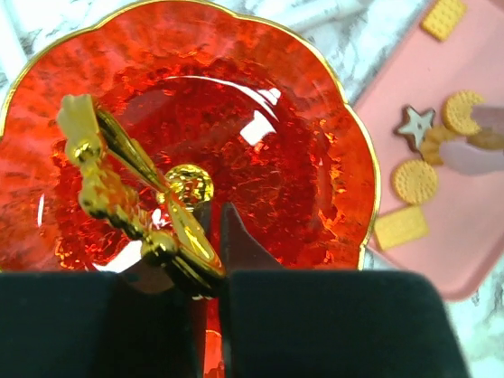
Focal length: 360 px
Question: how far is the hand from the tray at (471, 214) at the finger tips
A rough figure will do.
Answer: about 358 mm

